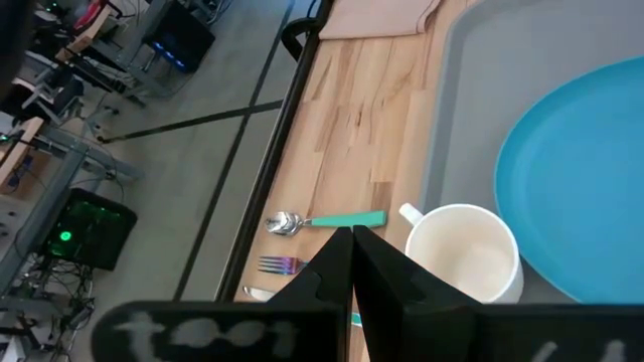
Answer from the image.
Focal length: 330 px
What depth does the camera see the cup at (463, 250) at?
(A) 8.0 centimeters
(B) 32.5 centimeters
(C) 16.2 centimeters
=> B
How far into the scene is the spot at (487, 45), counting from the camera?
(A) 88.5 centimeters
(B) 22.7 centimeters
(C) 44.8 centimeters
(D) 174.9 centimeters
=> C
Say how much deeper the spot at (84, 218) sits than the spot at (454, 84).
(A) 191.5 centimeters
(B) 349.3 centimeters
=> A
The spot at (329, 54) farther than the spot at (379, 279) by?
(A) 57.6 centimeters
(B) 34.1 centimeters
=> A
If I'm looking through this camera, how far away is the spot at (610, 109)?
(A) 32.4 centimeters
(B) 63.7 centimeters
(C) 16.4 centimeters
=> A
